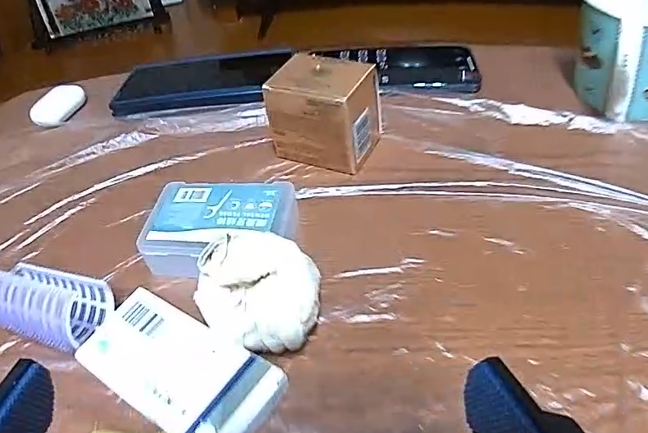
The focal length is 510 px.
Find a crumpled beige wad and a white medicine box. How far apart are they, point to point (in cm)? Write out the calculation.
Crumpled beige wad: at (261, 291), depth ~ 21.7 cm
White medicine box: at (182, 372), depth ~ 21.1 cm
Gap across the image ~ 4.9 cm
Depth gap = 21.7 - 21.1 = 0.6 cm
Straight-line distance = sqrt(gap across the image**2 + depth gap**2) = sqrt(4.9**2 + 0.6**2) = 4.9 cm
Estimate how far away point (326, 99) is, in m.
0.276
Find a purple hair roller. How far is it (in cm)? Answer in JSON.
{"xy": [47, 304], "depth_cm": 22.7}
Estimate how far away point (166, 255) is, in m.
0.262
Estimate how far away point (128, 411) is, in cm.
21.9
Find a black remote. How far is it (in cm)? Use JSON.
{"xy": [409, 56], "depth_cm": 38.7}
